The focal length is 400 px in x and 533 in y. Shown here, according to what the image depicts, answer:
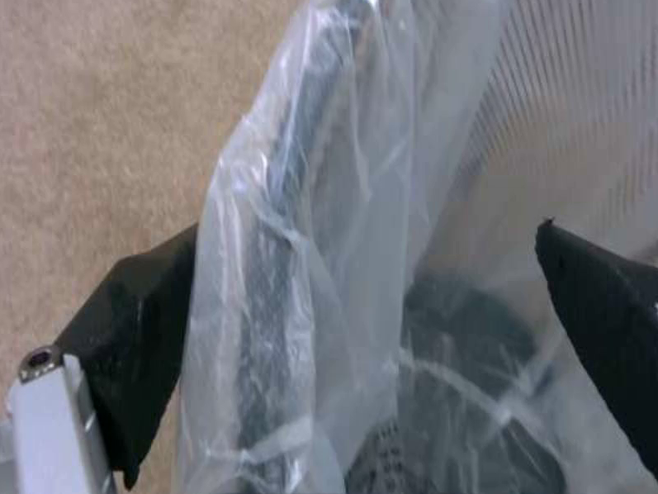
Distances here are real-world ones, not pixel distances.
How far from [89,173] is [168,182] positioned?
0.216 feet

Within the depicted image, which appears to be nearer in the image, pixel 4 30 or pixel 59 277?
pixel 59 277

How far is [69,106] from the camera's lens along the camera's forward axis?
360 millimetres

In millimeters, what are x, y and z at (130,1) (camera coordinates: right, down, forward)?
(-190, -177, 390)

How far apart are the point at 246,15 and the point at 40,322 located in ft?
0.87

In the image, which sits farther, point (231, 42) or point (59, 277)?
point (231, 42)

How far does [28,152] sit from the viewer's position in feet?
1.14

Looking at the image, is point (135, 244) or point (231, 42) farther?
point (231, 42)

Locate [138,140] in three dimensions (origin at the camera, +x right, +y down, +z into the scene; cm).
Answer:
(-16.4, -7.0, 35.5)

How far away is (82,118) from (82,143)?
0.02 meters

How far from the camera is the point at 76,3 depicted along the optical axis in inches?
15.20

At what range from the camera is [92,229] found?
335mm

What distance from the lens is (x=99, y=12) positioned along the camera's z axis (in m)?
0.39

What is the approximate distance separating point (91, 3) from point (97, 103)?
0.09 meters

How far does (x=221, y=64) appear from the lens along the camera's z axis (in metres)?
0.38

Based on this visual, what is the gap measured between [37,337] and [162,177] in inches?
5.06

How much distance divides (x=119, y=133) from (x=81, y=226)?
0.222 feet

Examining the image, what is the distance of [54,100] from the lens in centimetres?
36.1

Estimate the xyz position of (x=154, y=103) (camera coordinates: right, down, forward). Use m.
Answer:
(-0.154, -0.096, 0.364)

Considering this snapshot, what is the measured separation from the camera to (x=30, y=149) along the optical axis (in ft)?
1.15

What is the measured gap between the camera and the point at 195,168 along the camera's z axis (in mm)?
352
